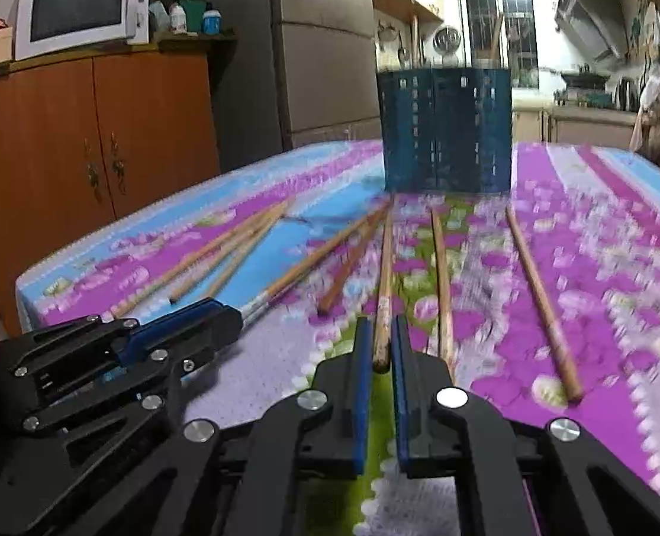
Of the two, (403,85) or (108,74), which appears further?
(108,74)

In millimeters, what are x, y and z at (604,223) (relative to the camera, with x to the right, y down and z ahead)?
(239, -36, 252)

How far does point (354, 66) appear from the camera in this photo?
3.919 feet

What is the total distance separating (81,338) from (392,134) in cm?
34.4

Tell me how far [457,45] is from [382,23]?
0.91 metres

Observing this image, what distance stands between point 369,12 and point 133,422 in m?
1.55

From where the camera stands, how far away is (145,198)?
91.5 centimetres

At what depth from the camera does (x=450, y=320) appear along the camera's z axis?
171 millimetres

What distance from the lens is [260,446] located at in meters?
0.07

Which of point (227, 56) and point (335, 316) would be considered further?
point (227, 56)

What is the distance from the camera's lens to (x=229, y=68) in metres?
1.06

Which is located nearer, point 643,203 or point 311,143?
point 643,203

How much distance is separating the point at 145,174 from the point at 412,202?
83.4cm

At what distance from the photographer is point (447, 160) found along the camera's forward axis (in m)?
0.34

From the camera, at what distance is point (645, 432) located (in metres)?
0.09

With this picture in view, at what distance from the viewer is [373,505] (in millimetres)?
95

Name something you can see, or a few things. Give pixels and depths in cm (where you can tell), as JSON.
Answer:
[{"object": "microwave", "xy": [79, 8]}, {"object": "orange cabinet", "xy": [84, 135], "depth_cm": 71.6}, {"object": "fridge", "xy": [315, 23], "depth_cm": 97.8}]

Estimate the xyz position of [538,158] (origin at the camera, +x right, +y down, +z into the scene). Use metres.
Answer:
(0.347, -0.183, 0.516)
